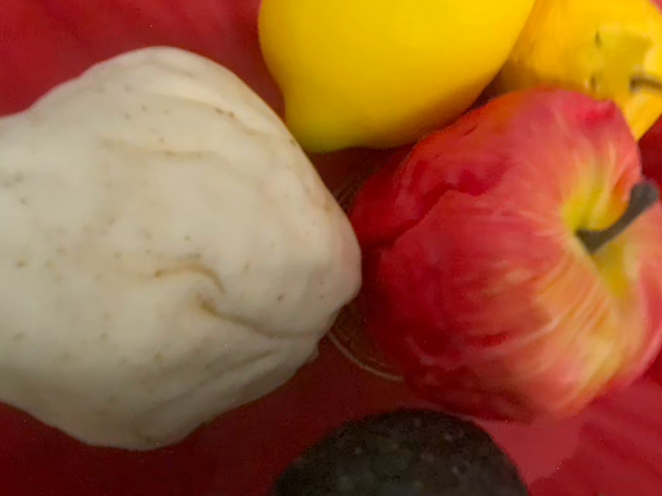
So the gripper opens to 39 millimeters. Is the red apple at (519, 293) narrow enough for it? No.
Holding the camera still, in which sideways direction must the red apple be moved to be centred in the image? left
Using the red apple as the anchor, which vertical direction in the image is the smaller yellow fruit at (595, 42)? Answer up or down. up
